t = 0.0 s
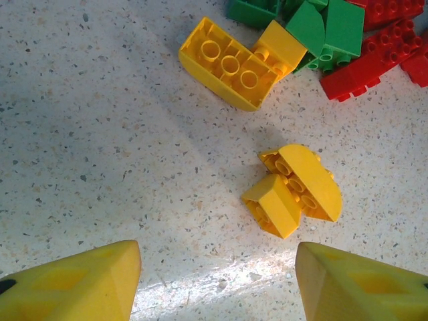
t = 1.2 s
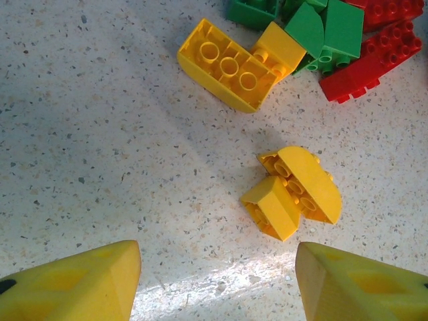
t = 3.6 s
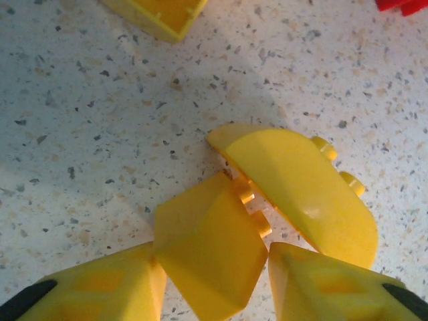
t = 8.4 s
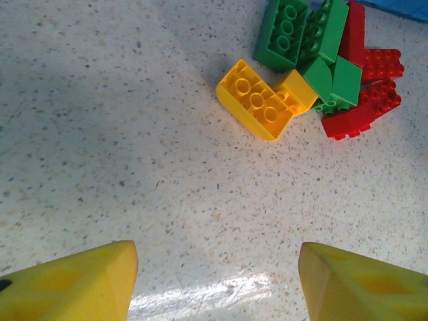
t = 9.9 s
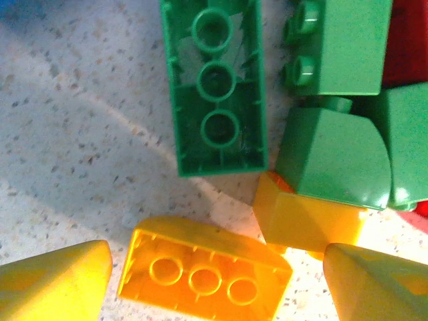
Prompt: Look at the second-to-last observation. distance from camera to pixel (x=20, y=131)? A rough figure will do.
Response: 16 centimetres

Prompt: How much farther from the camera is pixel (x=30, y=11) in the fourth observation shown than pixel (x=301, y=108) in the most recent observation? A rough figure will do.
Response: 8 centimetres

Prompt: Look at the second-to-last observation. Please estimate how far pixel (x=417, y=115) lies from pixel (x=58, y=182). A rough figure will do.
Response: 39 centimetres

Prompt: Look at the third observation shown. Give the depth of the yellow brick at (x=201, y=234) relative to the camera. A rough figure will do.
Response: 7 centimetres

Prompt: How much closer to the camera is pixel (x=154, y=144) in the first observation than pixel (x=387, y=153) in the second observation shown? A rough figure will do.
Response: 5 centimetres

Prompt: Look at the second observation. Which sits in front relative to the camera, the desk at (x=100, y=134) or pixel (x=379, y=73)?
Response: the desk at (x=100, y=134)

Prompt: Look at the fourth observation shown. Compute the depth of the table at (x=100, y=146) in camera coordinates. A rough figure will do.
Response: 18 centimetres

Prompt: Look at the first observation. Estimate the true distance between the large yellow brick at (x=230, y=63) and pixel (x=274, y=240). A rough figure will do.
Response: 13 centimetres

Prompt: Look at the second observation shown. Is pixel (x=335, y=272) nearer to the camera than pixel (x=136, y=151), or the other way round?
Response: pixel (x=335, y=272)

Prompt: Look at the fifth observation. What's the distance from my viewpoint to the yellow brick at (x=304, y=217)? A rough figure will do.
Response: 9 centimetres

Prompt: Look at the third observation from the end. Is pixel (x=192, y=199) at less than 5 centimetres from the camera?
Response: no

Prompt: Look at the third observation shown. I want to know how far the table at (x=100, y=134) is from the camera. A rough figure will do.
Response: 9 centimetres

